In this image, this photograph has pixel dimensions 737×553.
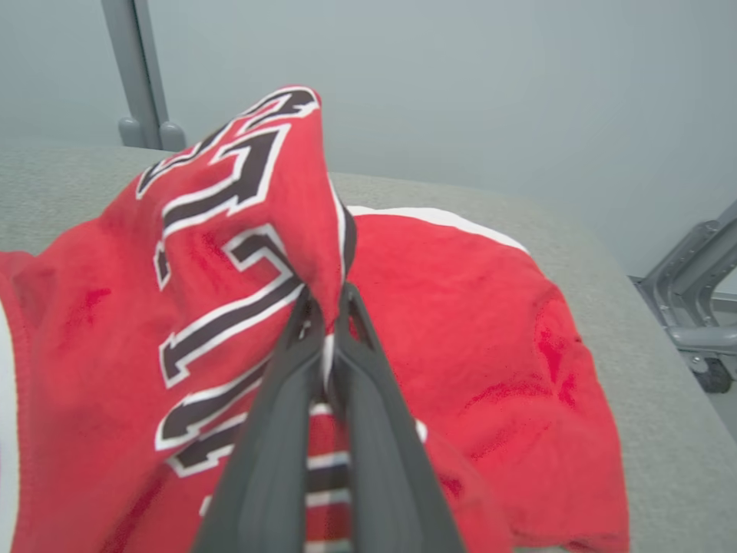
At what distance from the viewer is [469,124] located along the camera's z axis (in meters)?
0.602

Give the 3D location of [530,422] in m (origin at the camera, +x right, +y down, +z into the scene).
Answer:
(0.075, 0.068, 0.182)

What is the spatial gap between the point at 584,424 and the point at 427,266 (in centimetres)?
10.9

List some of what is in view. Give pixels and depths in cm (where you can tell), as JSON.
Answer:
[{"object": "caster", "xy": [715, 377], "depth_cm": 68.2}, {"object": "garment", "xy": [227, 254]}]

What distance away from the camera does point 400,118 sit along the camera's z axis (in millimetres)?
594

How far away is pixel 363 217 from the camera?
0.227 metres

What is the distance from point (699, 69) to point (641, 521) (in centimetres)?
62.7

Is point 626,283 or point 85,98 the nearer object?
point 626,283

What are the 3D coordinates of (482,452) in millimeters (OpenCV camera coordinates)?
(49, 76, 167)

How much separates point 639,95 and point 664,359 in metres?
0.471

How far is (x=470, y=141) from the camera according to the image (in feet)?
2.040

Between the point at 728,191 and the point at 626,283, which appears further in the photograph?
the point at 728,191

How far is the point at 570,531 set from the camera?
6.19 inches

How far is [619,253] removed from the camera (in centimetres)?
77.0

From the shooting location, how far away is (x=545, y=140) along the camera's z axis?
24.41 inches

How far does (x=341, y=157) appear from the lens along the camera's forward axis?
25.22 inches

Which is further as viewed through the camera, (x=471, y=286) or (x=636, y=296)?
(x=636, y=296)

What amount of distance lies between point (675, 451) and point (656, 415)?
2.1 centimetres
